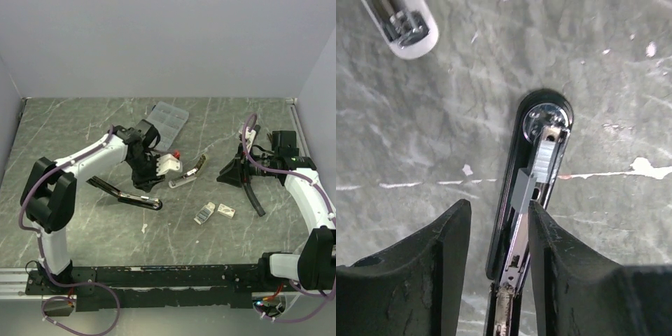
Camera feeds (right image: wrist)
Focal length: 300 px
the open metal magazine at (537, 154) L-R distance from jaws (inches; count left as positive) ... -0.8
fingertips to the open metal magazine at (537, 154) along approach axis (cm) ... 4.0
